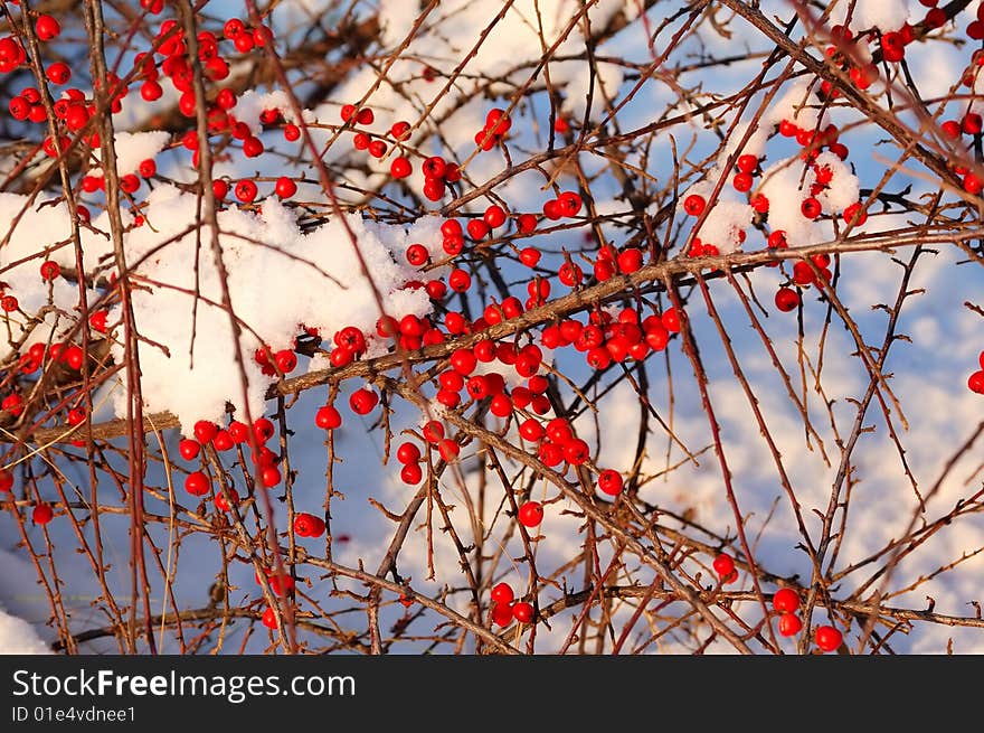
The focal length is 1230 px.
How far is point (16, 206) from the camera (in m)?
0.44
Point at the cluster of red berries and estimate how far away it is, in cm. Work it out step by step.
Pixel: (614, 336)
Edges: (541, 341), (679, 330)
Apparent size = √((679 - 541)² + (341 - 330)²) = 138 px
True size ≈ 4.0 cm
Distance from the camera = focal length × true size / apparent size = 1230 × 4.0 / 138 = 35.7 cm
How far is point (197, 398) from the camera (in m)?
0.37
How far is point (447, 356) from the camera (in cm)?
36.9
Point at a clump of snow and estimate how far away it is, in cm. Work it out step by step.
Pixel: (257, 295)
Edges: (114, 347), (434, 237)
Apparent size = √((434 - 114)² + (347 - 237)²) = 338 px
True size ≈ 10.3 cm
Distance from the camera = focal length × true size / apparent size = 1230 × 10.3 / 338 = 37.5 cm
